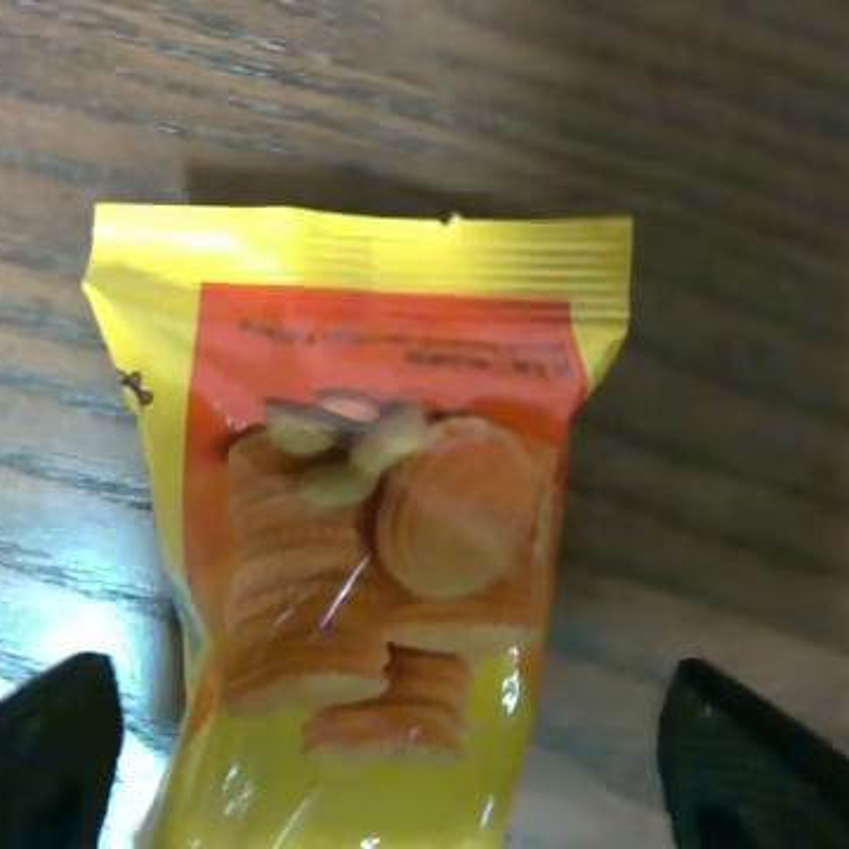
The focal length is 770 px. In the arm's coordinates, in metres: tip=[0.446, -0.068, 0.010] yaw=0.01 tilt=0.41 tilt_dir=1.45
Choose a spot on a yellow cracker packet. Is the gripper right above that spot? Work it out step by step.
Yellow cracker packet: pixel (380, 472)
Going straight down, the gripper lands at: (378, 695)
Gap right in the picture ≈ -0.001 m
Gap up in the picture ≈ 0.029 m
Picture right, in the arm's axes = (cos(yaw), sin(yaw)) = (cos(0.01), sin(0.01)) = (1.000, 0.010)
Picture up, in the arm's axes = (-sin(yaw), cos(yaw)) = (-0.010, 1.000)
Move = gap right × picture right + gap up × picture up = -0.001 × (1.000, 0.010) + 0.029 × (-0.010, 1.000) = (-0.001, 0.029) m
New position = tip + move = (0.446, -0.068) + (-0.001, 0.029) = (0.445, -0.039) m
Length of the move = √((-0.001)² + 0.029²) = 0.029 m
Lined up (within 0.02 m)? 0.029 ≥ 0.02, so no
